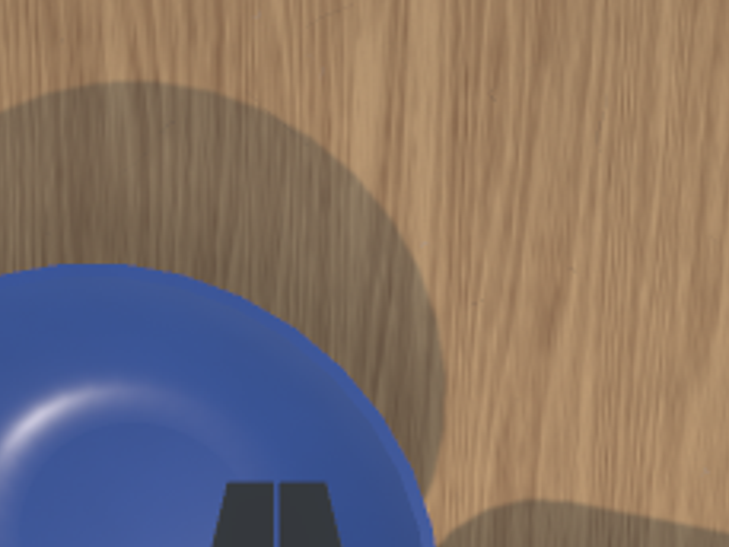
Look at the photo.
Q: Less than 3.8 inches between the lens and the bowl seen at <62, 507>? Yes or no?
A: No
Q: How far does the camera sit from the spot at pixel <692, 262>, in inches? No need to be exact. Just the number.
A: 9
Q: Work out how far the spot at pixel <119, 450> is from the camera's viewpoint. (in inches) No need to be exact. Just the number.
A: 9
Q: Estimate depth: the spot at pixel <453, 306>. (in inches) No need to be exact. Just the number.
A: 9
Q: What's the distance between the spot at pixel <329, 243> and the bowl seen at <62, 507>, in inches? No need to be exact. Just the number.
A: 4
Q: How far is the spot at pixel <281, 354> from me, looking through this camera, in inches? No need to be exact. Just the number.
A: 8
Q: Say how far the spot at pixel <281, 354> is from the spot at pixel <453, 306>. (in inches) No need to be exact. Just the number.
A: 2
